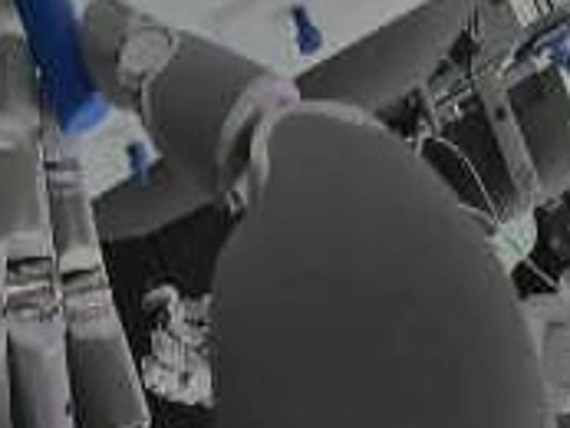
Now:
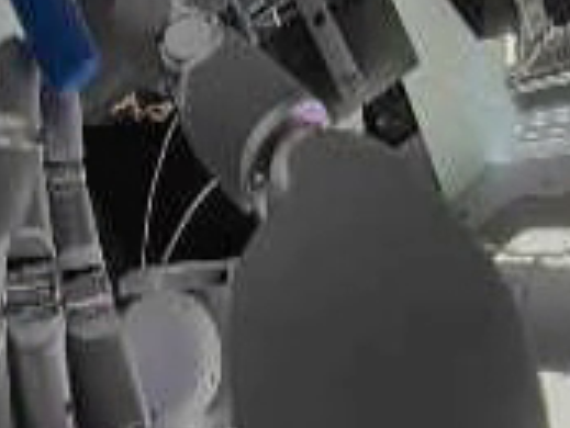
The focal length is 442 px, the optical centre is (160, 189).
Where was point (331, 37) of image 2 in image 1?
[510, 134]
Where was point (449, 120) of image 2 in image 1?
out of view
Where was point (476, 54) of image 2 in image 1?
out of view
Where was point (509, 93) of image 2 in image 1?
out of view
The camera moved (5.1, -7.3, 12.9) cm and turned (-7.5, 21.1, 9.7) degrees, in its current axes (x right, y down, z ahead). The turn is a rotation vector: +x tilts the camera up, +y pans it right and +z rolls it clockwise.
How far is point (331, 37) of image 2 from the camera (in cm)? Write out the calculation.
Same point in image 1: (510, 134)
Lens distortion: too large to triangulate
Estimated depth ≈ 113.5 cm
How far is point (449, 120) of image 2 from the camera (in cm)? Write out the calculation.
Same point in image 1: out of view, so can't triangulate
Estimated depth ≈ 295.6 cm
